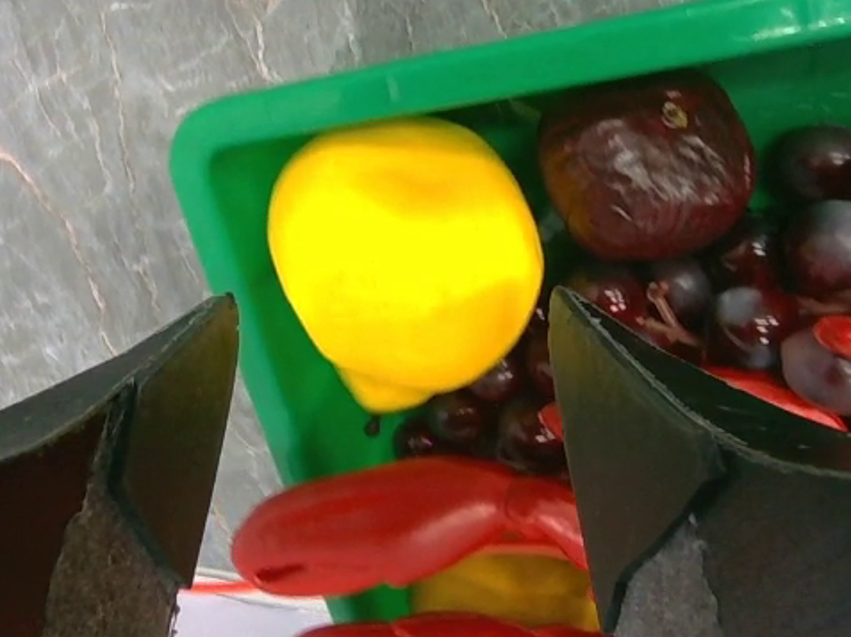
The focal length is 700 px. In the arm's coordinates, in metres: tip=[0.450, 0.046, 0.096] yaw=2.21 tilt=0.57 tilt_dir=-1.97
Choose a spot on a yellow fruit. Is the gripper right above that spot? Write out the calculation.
Yellow fruit: at (398, 248)
Where the gripper would land: (409, 283)
Error right in the image ≈ -0.003 m
Error up in the image ≈ 0.007 m
Image right, in the arm's axes = (cos(yaw), sin(yaw)) = (cos(2.21), sin(2.21)) = (-0.597, 0.803)
Image up, in the arm's axes = (-sin(yaw), cos(yaw)) = (-0.803, -0.597)
Move = error right · image right + error up · image up = -0.003 · (-0.597, 0.803) + 0.007 · (-0.803, -0.597) = (-0.004, -0.007) m
New position = tip + move = (0.450, 0.046) + (-0.004, -0.007) = (0.446, 0.039) m
Length of the move = √((-0.004)² + (-0.007)²) = 0.008 m
Lined up (within 0.02 m)? 0.008 < 0.02, so yes
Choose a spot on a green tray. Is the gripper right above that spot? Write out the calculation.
Green tray: at (534, 57)
Where the gripper would land: (409, 283)
Error right in the image ≈ 0.023 m
Error up in the image ≈ 0.050 m
Image right, in the arm's axes = (cos(yaw), sin(yaw)) = (cos(2.21), sin(2.21)) = (-0.597, 0.803)
Image up, in the arm's axes = (-sin(yaw), cos(yaw)) = (-0.803, -0.597)
Move = error right · image right + error up · image up = 0.023 · (-0.597, 0.803) + 0.050 · (-0.803, -0.597) = (-0.054, -0.011) m
New position = tip + move = (0.450, 0.046) + (-0.054, -0.011) = (0.396, 0.035) m
Length of the move = √((-0.054)² + (-0.011)²) = 0.055 m
Lined up (within 0.02 m)? 0.055 ≥ 0.02, so no
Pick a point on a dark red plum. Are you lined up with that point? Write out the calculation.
Dark red plum: at (646, 165)
Where the gripper would land: (409, 283)
Error right in the image ≈ 0.048 m
Error up in the image ≈ 0.025 m
Image right, in the arm's axes = (cos(yaw), sin(yaw)) = (cos(2.21), sin(2.21)) = (-0.597, 0.803)
Image up, in the arm's axes = (-sin(yaw), cos(yaw)) = (-0.803, -0.597)
Move = error right · image right + error up · image up = 0.048 · (-0.597, 0.803) + 0.025 · (-0.803, -0.597) = (-0.049, 0.024) m
New position = tip + move = (0.450, 0.046) + (-0.049, 0.024) = (0.401, 0.070) m
Length of the move = √((-0.049)² + 0.024²) = 0.055 m
Lined up (within 0.02 m)? 0.055 ≥ 0.02, so no
